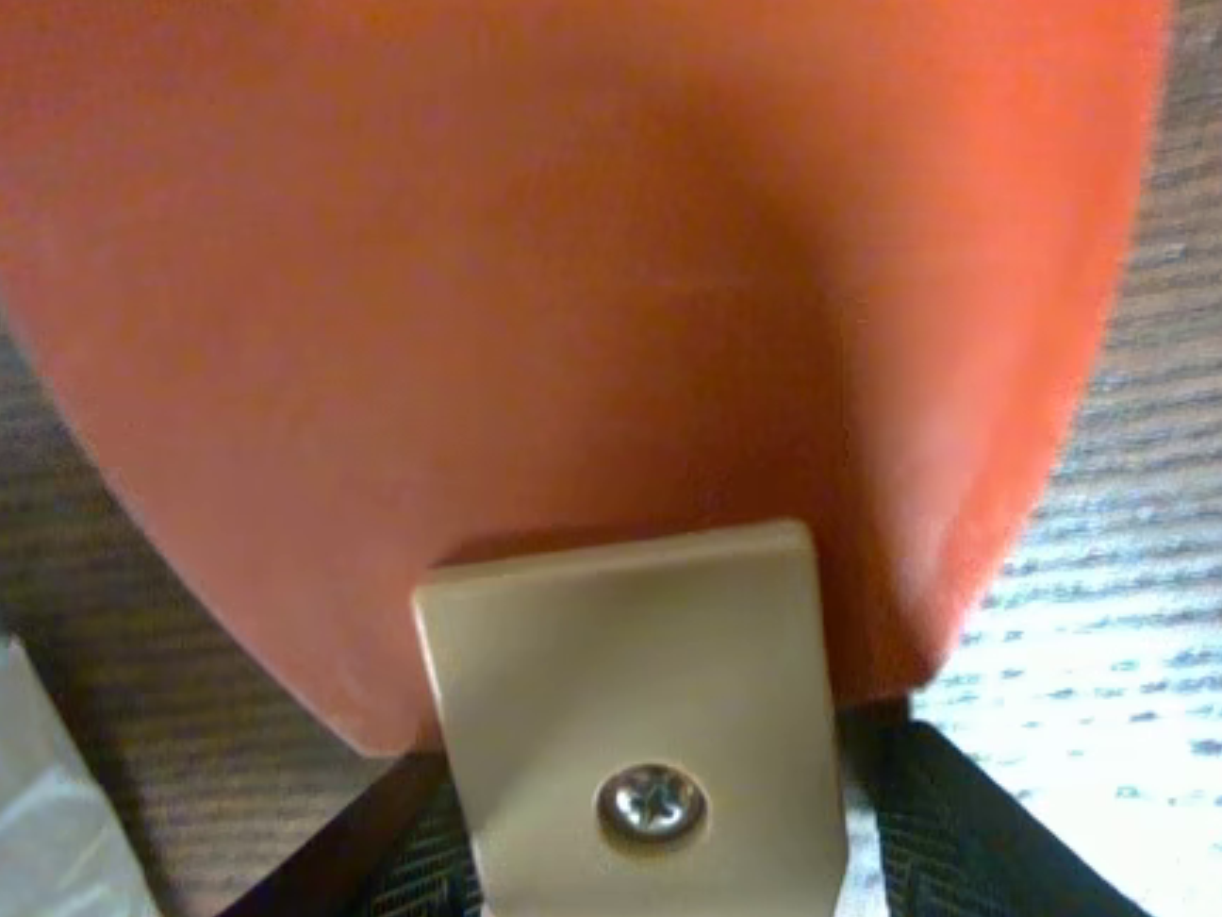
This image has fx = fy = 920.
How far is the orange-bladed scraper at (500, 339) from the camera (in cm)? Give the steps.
Physical size ≈ 10.5 cm
Endpoints: (18, 339), (1098, 339)
Size in the image = 1098 − 18 = 1080 px
Distance = focal length × physical size / size in the image = 920 × 10.5 / 1080 = 8.9 cm
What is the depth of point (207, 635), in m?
0.097
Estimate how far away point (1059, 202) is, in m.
0.083
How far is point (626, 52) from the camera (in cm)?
7.9
